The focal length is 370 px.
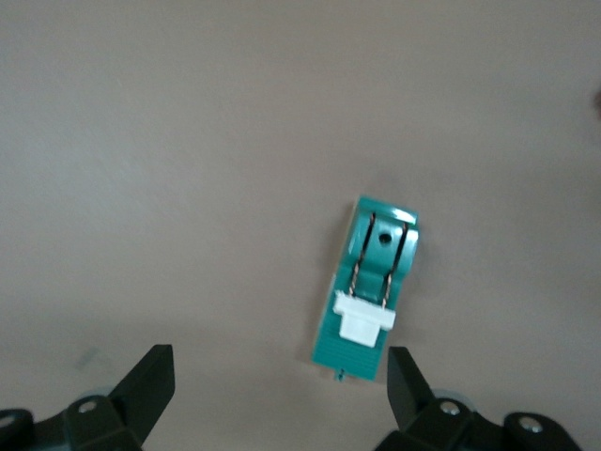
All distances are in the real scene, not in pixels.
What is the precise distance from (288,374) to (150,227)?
0.15m

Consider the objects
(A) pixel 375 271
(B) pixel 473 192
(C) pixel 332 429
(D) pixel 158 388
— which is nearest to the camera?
(D) pixel 158 388

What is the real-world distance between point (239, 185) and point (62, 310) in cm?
16.6

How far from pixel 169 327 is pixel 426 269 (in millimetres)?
200

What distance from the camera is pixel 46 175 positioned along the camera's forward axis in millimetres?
292

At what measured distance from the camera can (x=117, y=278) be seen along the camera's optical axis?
0.915 ft

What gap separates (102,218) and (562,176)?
0.37 meters

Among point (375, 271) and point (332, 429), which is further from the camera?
point (332, 429)

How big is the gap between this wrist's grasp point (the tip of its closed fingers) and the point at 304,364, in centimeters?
11.1

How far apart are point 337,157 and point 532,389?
8.89 inches

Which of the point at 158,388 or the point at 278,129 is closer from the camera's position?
the point at 158,388

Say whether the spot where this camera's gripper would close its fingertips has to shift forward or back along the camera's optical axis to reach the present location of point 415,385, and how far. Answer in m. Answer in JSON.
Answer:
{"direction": "back", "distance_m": 0.046}

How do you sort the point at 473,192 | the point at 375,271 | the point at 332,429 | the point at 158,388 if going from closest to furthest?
the point at 158,388 → the point at 375,271 → the point at 332,429 → the point at 473,192

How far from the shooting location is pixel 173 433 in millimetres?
262

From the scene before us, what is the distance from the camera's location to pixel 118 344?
0.891ft

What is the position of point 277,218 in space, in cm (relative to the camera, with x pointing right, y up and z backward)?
(-2.0, 0.9, -28.5)

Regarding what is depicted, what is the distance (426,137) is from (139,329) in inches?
10.60

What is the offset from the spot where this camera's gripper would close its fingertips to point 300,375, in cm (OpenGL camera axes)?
(0.9, -4.5, -10.3)

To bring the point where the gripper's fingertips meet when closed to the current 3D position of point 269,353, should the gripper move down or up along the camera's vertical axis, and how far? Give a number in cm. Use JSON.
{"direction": "down", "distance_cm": 3.0}

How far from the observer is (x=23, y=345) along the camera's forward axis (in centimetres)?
27.2

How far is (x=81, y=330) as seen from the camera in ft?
0.90

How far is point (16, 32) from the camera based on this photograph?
31.0 centimetres

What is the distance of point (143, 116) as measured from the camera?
0.30 metres

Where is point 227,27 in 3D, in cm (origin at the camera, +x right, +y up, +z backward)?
(-6.5, 17.3, -30.9)

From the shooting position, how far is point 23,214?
28.7 cm

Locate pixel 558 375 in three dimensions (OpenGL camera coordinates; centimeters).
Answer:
(18.7, -10.7, -26.5)
